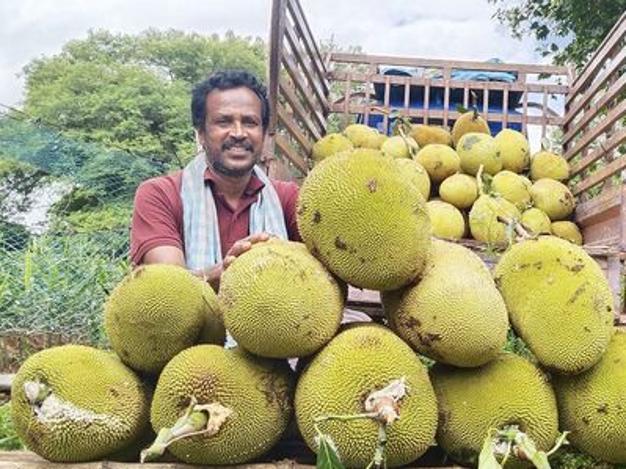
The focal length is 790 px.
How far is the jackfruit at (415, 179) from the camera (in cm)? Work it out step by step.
Opposite edges: (396, 158), (429, 197)
Physical size ≈ 25.8 cm
Size in the image = √((429 − 396)² + (197 − 158)²) = 51 px
Depth = focal length × physical size / size in the image = 790 × 25.8 / 51 = 399.6 cm
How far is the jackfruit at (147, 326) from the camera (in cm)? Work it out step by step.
Opposite edges: (151, 264), (151, 373)
Physical size ≈ 18.1 cm
Size in the image = 373 − 264 = 109 px
Depth = focal length × physical size / size in the image = 790 × 18.1 / 109 = 131.2 cm
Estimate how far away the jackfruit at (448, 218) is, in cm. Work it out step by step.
Opposite edges: (446, 202), (446, 240)
Physical size ≈ 18.3 cm
Size in the image = 240 − 202 = 38 px
Depth = focal length × physical size / size in the image = 790 × 18.3 / 38 = 380.4 cm
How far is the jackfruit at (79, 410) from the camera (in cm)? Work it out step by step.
Opposite edges: (9, 401), (148, 401)
Physical size ≈ 22.0 cm
Size in the image = 148 − 9 = 139 px
Depth = focal length × physical size / size in the image = 790 × 22.0 / 139 = 125.0 cm
